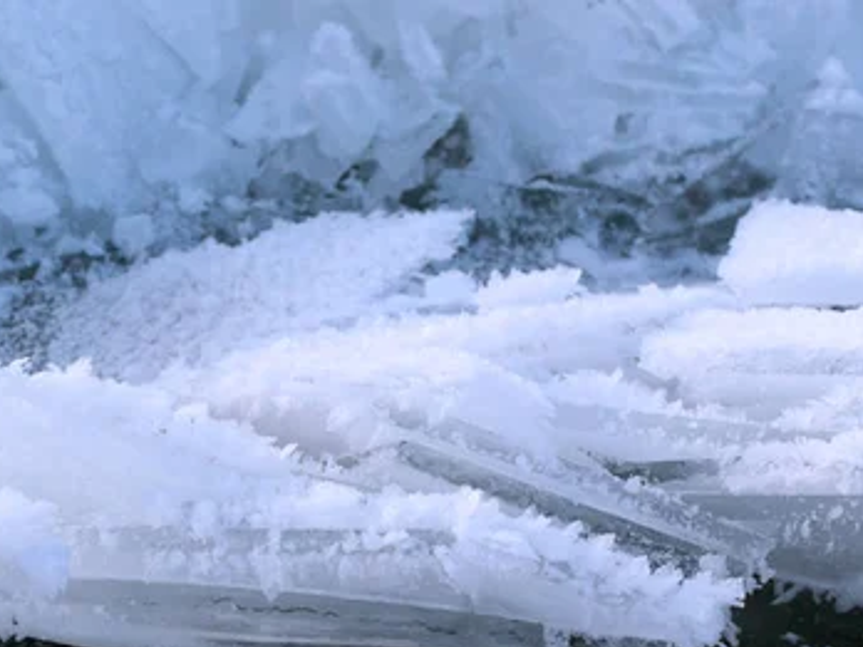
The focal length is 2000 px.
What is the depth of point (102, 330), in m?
1.380
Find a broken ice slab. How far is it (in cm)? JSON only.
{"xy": [432, 573], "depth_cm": 104.2}
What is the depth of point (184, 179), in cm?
150.1
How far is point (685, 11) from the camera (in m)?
1.547
